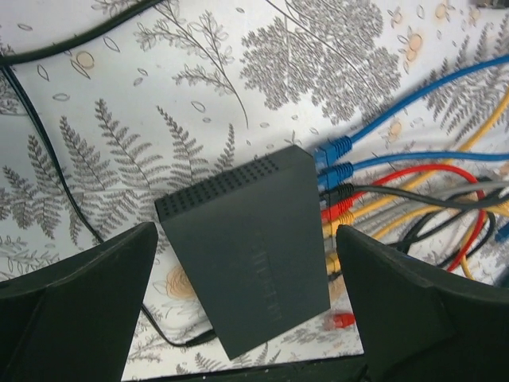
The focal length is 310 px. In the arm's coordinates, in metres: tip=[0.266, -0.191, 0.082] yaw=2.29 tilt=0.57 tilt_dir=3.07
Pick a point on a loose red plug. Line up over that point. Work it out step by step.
Loose red plug: pixel (342, 321)
Where the gripper would land: (219, 198)
Gap right in the image ≈ 0.135 m
Gap up in the image ≈ -0.186 m
Image right, in the arm's axes = (cos(yaw), sin(yaw)) = (cos(2.29), sin(2.29)) = (-0.659, 0.752)
Image up, in the arm's axes = (-sin(yaw), cos(yaw)) = (-0.752, -0.659)
Move = gap right × image right + gap up × image up = 0.135 × (-0.659, 0.752) + (-0.186) × (-0.752, -0.659) = (0.051, 0.224) m
Goal = tip + move = (0.266, -0.191) + (0.051, 0.224) = (0.317, 0.033) m
Length of the move = √(0.051² + 0.224²) = 0.230 m
Lined up before the move (within 0.02 m)? 0.230 ≥ 0.02, so no
